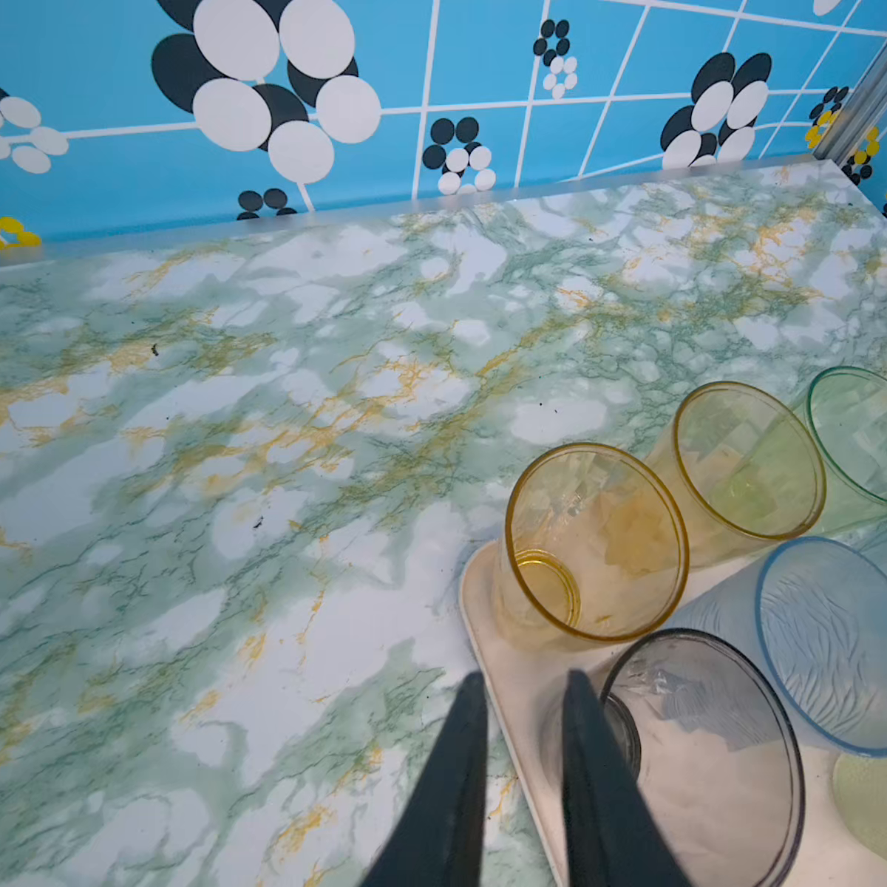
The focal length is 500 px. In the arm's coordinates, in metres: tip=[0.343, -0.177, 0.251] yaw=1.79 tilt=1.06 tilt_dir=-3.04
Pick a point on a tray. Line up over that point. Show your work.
Tray: at (523, 673)
Going straight down, the gripper lands at: (435, 742)
Error right in the picture ≈ 0.053 m
Error up in the picture ≈ 0.034 m
Picture right, in the arm's axes = (cos(yaw), sin(yaw)) = (cos(1.79), sin(1.79)) = (-0.217, 0.976)
Picture up, in the arm's axes = (-sin(yaw), cos(yaw)) = (-0.976, -0.217)
Move = error right · picture right + error up · picture up = 0.053 · (-0.217, 0.976) + 0.034 · (-0.976, -0.217) = (-0.045, 0.044) m
Target = tip + move = (0.343, -0.177) + (-0.045, 0.044) = (0.298, -0.133) m
Distance to move = √((-0.045)² + 0.044²) = 0.063 m
Lined up before the move (within 0.02 m)? 0.063 ≥ 0.02, so no
